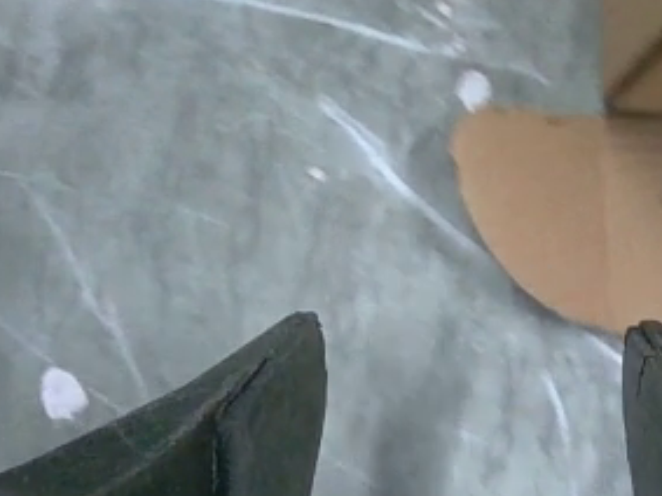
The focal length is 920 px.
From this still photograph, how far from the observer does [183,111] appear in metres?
0.20

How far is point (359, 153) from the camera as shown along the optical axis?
198 millimetres

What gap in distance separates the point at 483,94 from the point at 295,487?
0.10 meters

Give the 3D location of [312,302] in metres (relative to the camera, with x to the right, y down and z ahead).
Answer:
(-0.003, 0.012, 0.200)

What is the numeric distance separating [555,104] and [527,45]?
0.01 meters

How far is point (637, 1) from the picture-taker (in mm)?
159

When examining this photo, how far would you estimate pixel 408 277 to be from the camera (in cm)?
19.9

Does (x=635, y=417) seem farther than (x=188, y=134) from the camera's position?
No

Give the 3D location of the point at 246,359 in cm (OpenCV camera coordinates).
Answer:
(-1.1, 1.5, 12.9)

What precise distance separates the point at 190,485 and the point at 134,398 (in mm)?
112

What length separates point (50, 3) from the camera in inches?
7.88

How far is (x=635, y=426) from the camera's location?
0.14 m

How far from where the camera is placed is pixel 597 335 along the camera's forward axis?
19.8 cm

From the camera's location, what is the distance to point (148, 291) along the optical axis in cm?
20.2

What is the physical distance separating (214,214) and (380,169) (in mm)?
36

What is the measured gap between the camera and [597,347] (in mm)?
198

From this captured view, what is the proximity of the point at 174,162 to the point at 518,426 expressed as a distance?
0.09m

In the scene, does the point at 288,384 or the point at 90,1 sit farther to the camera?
the point at 90,1

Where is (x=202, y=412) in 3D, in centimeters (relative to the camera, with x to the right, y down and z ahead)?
(-1.4, 1.8, 10.7)

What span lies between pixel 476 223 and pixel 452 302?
18 millimetres

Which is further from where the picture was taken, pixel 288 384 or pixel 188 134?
pixel 188 134
